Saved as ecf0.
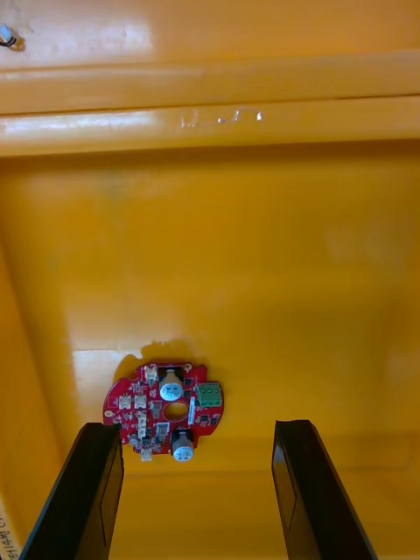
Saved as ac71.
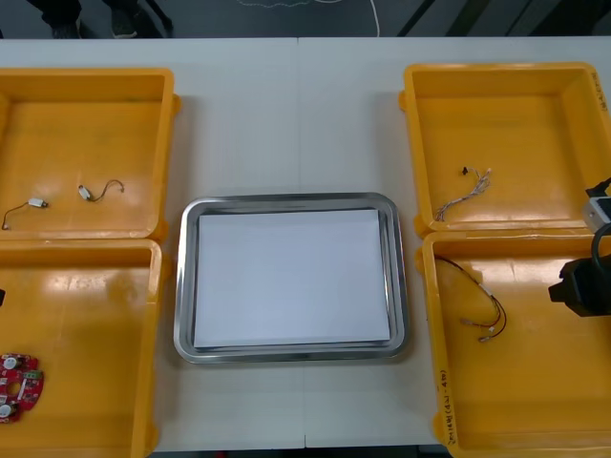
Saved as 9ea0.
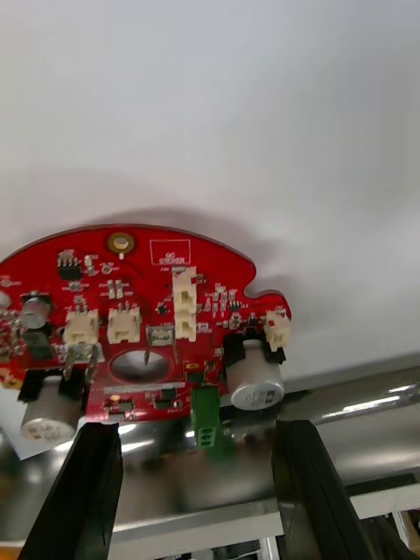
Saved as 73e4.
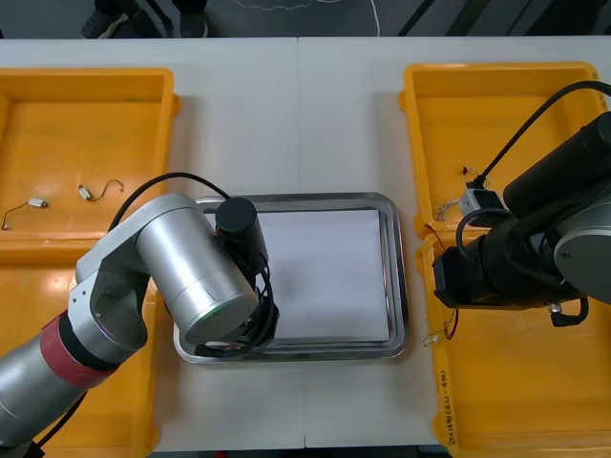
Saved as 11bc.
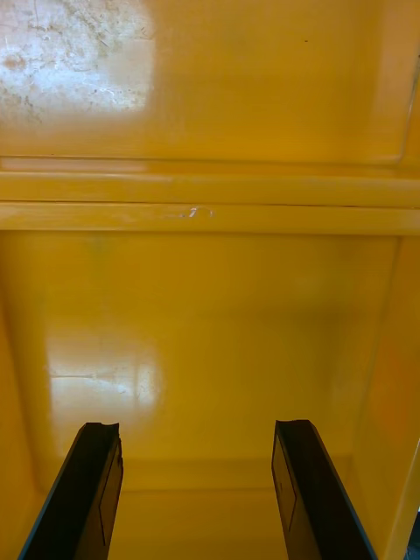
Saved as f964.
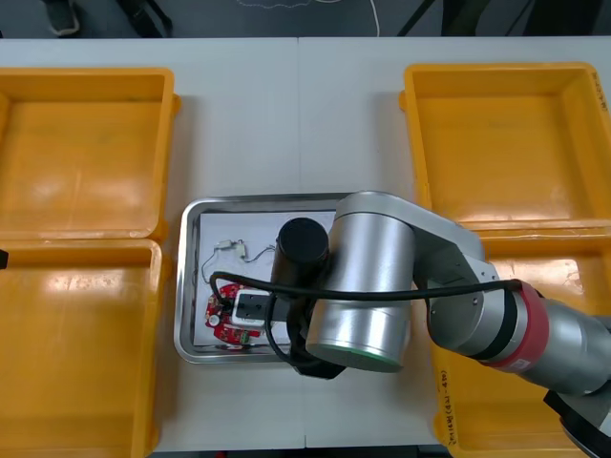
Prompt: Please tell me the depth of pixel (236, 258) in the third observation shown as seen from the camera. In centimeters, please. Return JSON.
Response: {"estimate_cm": 8.5}

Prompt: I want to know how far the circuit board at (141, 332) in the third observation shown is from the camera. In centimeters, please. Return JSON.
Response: {"estimate_cm": 10.0}

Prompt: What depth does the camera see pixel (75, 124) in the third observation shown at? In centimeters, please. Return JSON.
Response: {"estimate_cm": 7.9}

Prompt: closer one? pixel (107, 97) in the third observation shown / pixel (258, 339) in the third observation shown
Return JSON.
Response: {"estimate": "pixel (107, 97) in the third observation shown"}

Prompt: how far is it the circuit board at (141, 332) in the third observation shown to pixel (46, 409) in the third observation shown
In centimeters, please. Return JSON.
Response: {"estimate_cm": 3.6}

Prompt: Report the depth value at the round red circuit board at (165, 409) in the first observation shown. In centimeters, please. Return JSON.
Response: {"estimate_cm": 25.9}

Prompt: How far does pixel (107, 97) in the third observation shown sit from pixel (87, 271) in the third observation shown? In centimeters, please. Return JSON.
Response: {"estimate_cm": 4.0}

